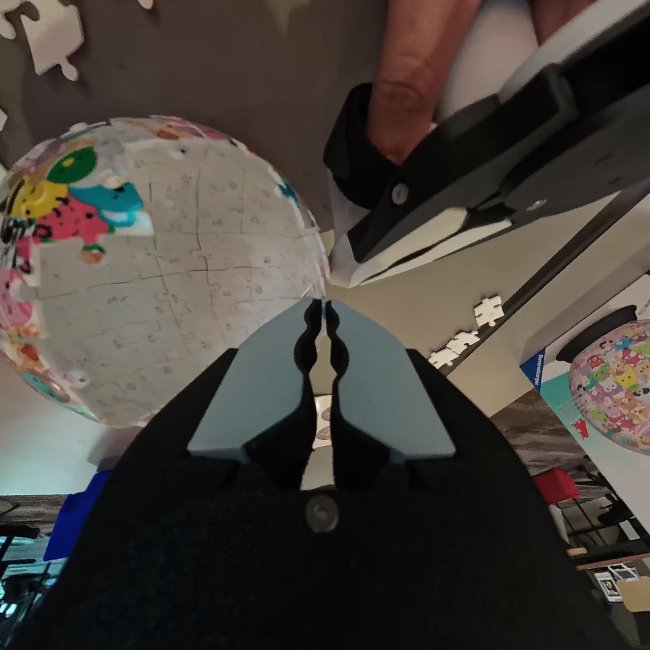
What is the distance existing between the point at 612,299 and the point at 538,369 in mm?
99

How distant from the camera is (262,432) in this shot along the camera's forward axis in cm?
6.7

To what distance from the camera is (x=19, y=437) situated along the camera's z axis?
1.048ft

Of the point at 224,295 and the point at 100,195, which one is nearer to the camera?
the point at 100,195

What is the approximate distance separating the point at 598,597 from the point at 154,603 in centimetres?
550.9

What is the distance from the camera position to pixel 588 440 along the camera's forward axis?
0.269 meters

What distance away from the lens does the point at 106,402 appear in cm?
9.4

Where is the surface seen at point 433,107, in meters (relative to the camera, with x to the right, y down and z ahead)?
(0.034, -0.069, 0.086)

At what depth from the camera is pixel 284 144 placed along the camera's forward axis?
6.05 inches

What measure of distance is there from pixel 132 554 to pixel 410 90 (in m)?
0.125

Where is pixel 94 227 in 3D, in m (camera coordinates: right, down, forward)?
(-0.061, -0.026, 0.073)

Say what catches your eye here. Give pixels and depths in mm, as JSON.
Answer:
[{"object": "half-built puzzle ball", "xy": [169, 267], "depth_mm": 99}]

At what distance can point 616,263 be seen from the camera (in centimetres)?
24.4

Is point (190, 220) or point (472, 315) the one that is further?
point (472, 315)

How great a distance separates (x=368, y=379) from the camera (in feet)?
0.272

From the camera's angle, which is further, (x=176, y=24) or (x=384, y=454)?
(x=176, y=24)

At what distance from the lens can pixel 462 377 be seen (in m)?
0.349

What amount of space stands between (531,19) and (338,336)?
0.111 m
